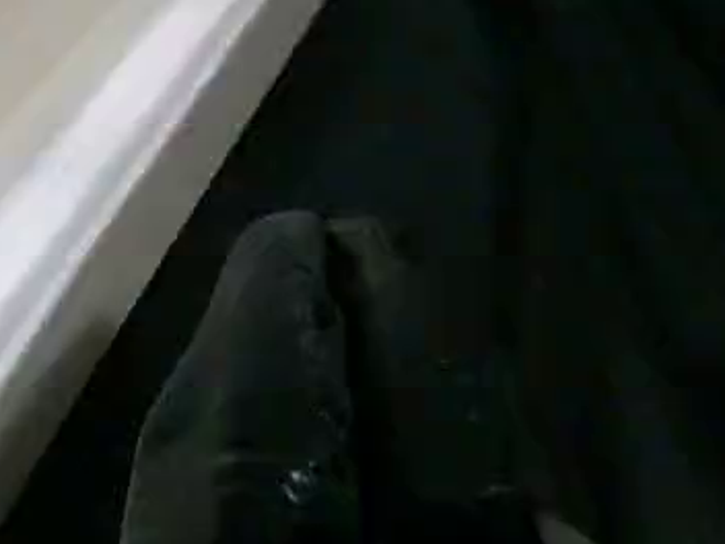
Operator: Say the depth of the surface at (1, 95). Use a full sentence.
Robot: The z-distance from the camera to the surface at (1, 95) is 19.4 cm.
Operator: Camera-to-surface at (289, 182) range? Use a full sentence.
Robot: Measured from the camera, the surface at (289, 182) is 13.2 cm away.
Operator: Of the two, the surface at (653, 411) and the surface at (227, 534), which one is farther back? Use a full sentence.
Robot: Of the pair the surface at (653, 411) and the surface at (227, 534), the one farther out is the surface at (653, 411).
Operator: How far is it from the surface at (1, 95) over to the surface at (48, 252)? Use a full sentence.
Robot: The surface at (1, 95) and the surface at (48, 252) sit about 4.9 cm from each other.
Operator: Is the surface at (85, 99) more than 8 cm from where the picture was taken? Yes or no?
Robot: Yes.
Operator: is the surface at (610, 310) further away than 30 cm from cam
Yes or no?
Robot: No.
